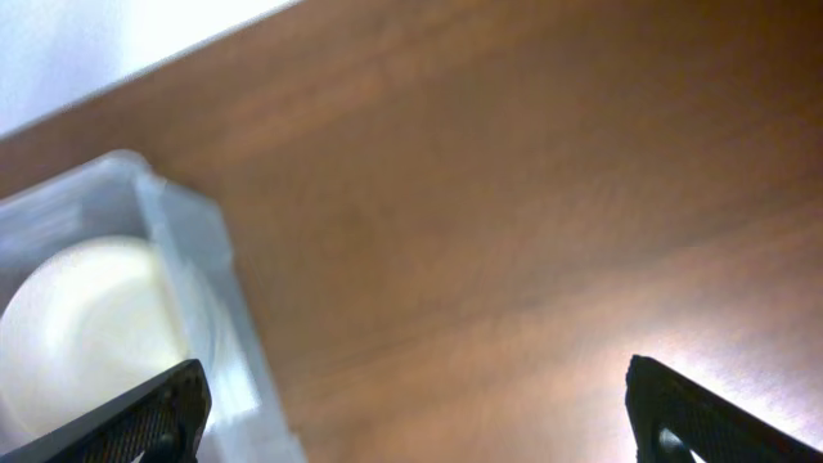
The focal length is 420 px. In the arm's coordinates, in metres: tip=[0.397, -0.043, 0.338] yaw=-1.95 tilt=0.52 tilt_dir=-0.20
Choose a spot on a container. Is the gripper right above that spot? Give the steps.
Container: pixel (107, 199)
Where the gripper would land: (443, 290)
Offset right in the picture ≈ -0.322 m
Offset up in the picture ≈ 0.088 m
Picture right, in the arm's axes = (cos(yaw), sin(yaw)) = (cos(-1.95), sin(-1.95)) = (-0.370, -0.929)
Picture up, in the arm's axes = (-sin(yaw), cos(yaw)) = (0.929, -0.370)
Move = offset right × picture right + offset up × picture up = -0.322 × (-0.370, -0.929) + 0.088 × (0.929, -0.370) = (0.201, 0.267) m
Goal = tip + move = (0.397, -0.043) + (0.201, 0.267) = (0.598, 0.224) m
Length of the move = √(0.201² + 0.267²) = 0.334 m
Lined up (within 0.02 m)? 0.334 ≥ 0.02, so no
